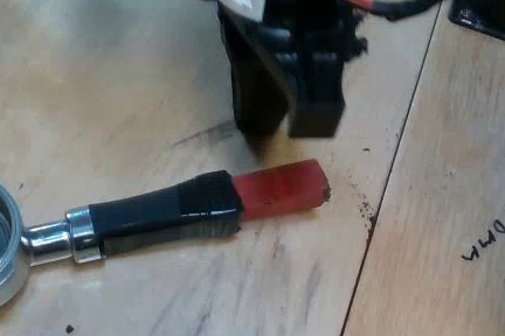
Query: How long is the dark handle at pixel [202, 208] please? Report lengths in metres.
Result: 0.070 metres
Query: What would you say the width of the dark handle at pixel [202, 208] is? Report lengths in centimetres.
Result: 2.5 centimetres
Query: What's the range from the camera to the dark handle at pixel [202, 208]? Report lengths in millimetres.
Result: 337 millimetres
